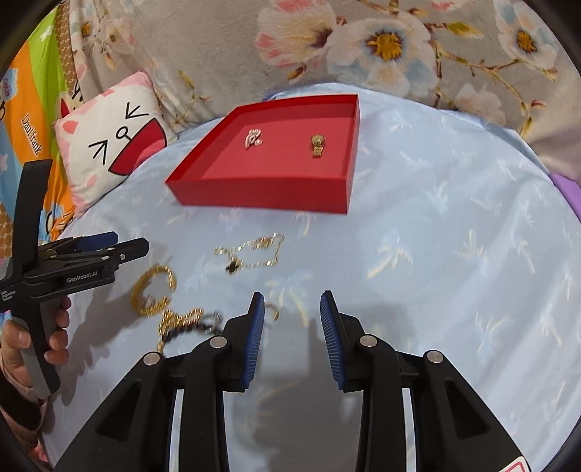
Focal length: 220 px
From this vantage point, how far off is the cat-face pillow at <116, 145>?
16.0 in.
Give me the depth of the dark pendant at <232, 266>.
8.2 in.
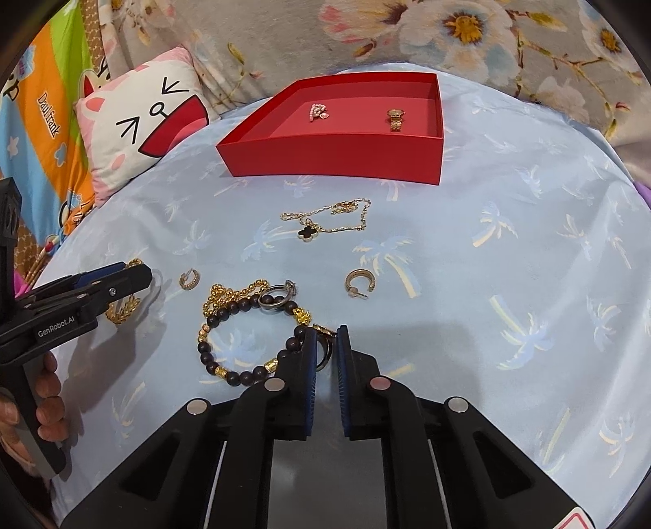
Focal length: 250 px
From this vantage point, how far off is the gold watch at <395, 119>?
10.5 in.
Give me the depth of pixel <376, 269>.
6.1 in.
